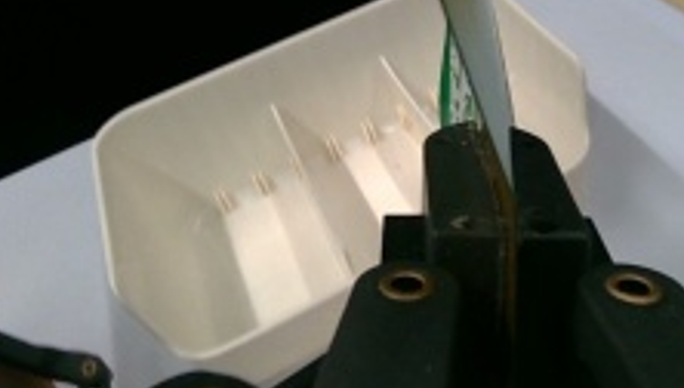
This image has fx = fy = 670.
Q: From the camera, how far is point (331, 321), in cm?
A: Roughly 32.8 cm
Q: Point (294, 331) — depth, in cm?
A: Roughly 31.9 cm
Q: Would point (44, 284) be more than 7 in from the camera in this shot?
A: Yep
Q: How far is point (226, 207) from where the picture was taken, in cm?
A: Roughly 43.0 cm
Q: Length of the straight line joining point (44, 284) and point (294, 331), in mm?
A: Roughly 202 mm
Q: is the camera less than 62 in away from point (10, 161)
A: Yep
